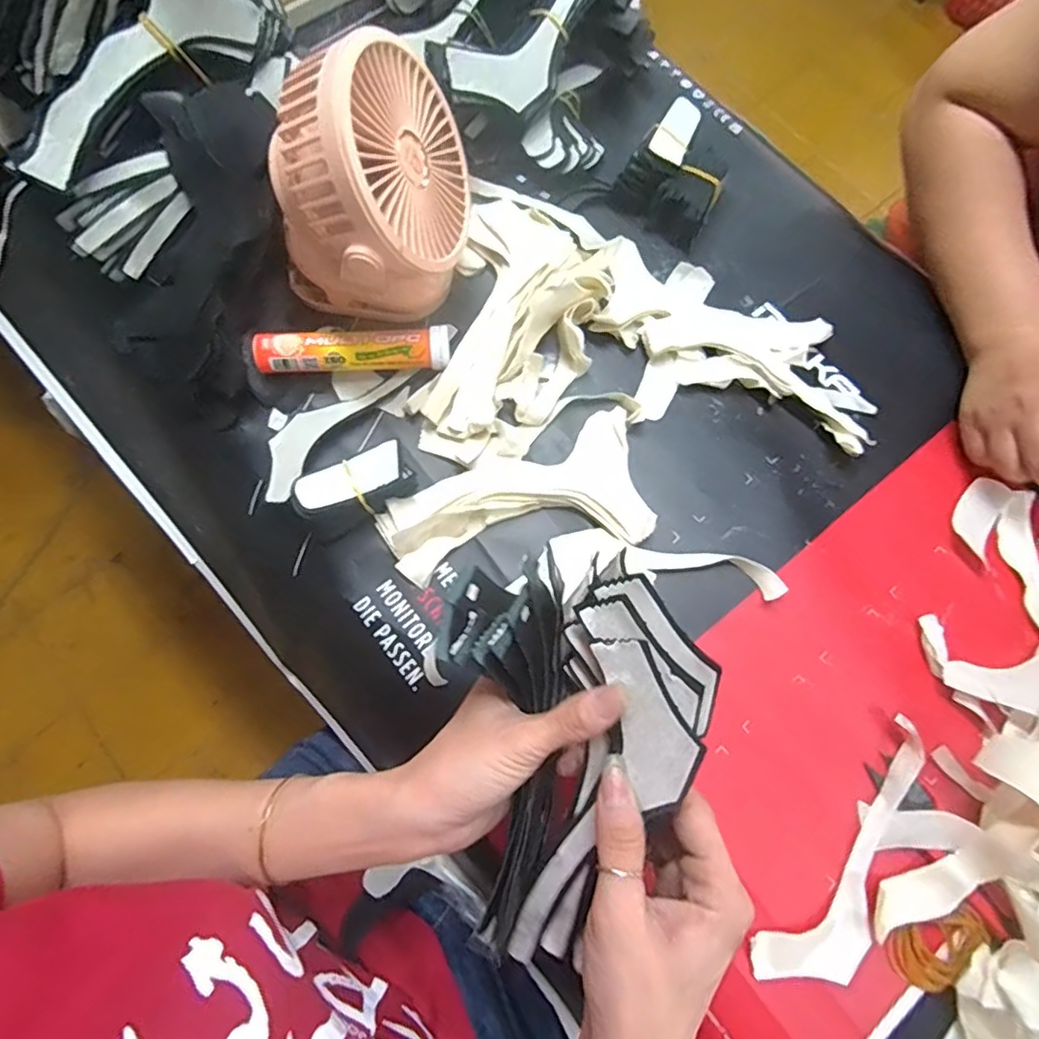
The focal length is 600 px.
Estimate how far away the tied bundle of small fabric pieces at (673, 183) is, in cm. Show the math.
Edge pixels: (696, 105), (625, 214)
Real size ≈ 10.3 cm
Size in the image = √((696 − 625)² + (214 − 105)²) = 130 px
Depth = focal length × real size / size in the image = 600 × 10.3 / 130 = 47.5 cm
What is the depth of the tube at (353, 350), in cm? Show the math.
Edge pixels: (250, 352), (450, 347)
Real size ≈ 14.6 cm
Size in the image = √((450 − 250)² + (352 − 347)²) = 200 px
Depth = focal length × real size / size in the image = 600 × 14.6 / 200 = 43.8 cm
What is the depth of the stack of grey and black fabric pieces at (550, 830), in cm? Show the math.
Edge pixels: (550, 547), (550, 956)
Real size ≈ 20.2 cm
Size in the image = 956 − 547 = 409 px
Depth = focal length × real size / size in the image = 600 × 20.2 / 409 = 29.6 cm
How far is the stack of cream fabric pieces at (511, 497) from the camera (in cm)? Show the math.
Edge pixels: (384, 541), (629, 471)
Real size ≈ 17.8 cm
Size in the image = √((629 − 384)² + (541 − 471)²) = 255 px
Depth = focal length × real size / size in the image = 600 × 17.8 / 255 = 41.9 cm
